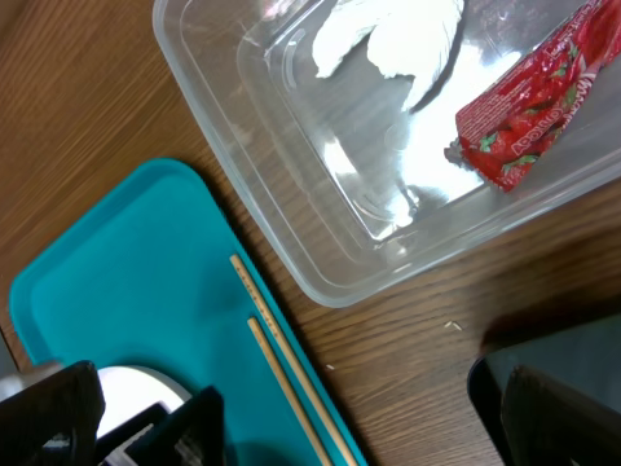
Measured from the camera, the surface at (69, 438) is 8 cm away.
The surface at (370, 432) is farther from the camera than the surface at (566, 21) by 9 cm.
The surface at (115, 320) appears at a camera distance of 40 cm.
The z-distance from the camera to the surface at (375, 260) is 29 cm.
In this image, the depth of the surface at (492, 440) is roughly 27 cm.
The Euclidean distance from the surface at (370, 432) to the surface at (375, 260) measures 14 cm.
In camera coordinates, the surface at (465, 39) has a depth of 25 cm.
As the crow flies, the surface at (465, 39) to the surface at (69, 438) is 27 cm.
